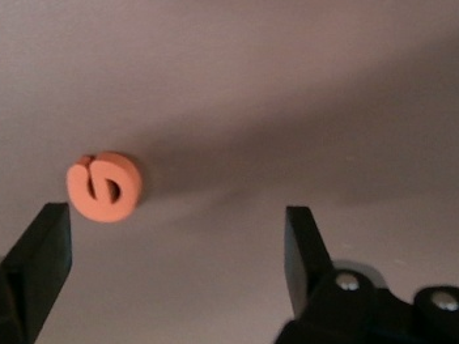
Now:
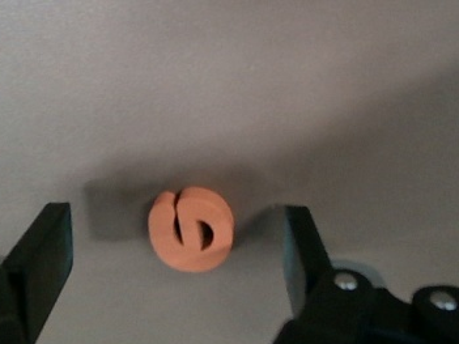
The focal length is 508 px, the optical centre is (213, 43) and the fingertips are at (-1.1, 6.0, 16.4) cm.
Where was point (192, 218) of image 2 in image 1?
[102, 178]
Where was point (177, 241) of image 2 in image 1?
[91, 196]
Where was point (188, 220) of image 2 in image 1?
[100, 179]
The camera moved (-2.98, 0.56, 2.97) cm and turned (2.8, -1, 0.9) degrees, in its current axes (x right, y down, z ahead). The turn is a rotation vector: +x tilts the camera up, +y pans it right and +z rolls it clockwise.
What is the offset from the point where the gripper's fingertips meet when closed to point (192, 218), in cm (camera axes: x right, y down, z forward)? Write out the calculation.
In image 1: (102, 178)
Lens distortion: small
With the camera's turn undone = (102, 178) rotated by (-2.8, 1, -0.9) degrees = (112, 206)
Shift in x = 112 - 192 = -80 px
Pixels from centre = 112 - 213 = -101 px
Depth = (focal length * move right - pixels from centre * move ahead) / shift = (508 * (-2.98) - (-101) * 2.97) / (-80) = (-1513.84 - (-299.97)) / (-80) = -1213.87 / (-80) = 15.2 cm
Right of the camera = (x - centre x) * depth / focal length = (192 - 213) * 15.2 / 508 = -0.6 cm
Down from the camera = (y - centre y) * depth / focal length = (218 - 43) * 15.2 / 508 = 5.2 cm
Offset = (right, down, depth) - fingertips = (-0.6, 5.2, 15.2) - (-1.1, 6.0, 16.4) = (0.5, -0.8, -1.2) cm
Is that point where the fingertips would close? yes
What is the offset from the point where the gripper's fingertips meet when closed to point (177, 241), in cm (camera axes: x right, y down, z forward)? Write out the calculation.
In image 1: (91, 196)
Lens distortion: small
With the camera's turn undone = (91, 196) rotated by (-2.8, 1, -0.9) degrees = (101, 225)
Shift in x = 101 - 177 = -76 px
Pixels from centre = 101 - 213 = -112 px
Depth = (focal length * move right - pixels from centre * move ahead) / shift = (508 * (-2.98) - (-112) * 2.97) / (-76) = (-1513.84 - (-332.64)) / (-76) = -1181.2 / (-76) = 15.5 cm
Right of the camera = (x - centre x) * depth / focal length = (177 - 213) * 15.5 / 508 = -1.1 cm
Down from the camera = (y - centre y) * depth / focal length = (241 - 43) * 15.5 / 508 = 6.0 cm
Offset = (right, down, depth) - fingertips = (-1.1, 6.0, 15.5) - (-1.1, 6.0, 16.4) = (0.0, 0.0, -0.9) cm
Is that point where the fingertips would close? yes
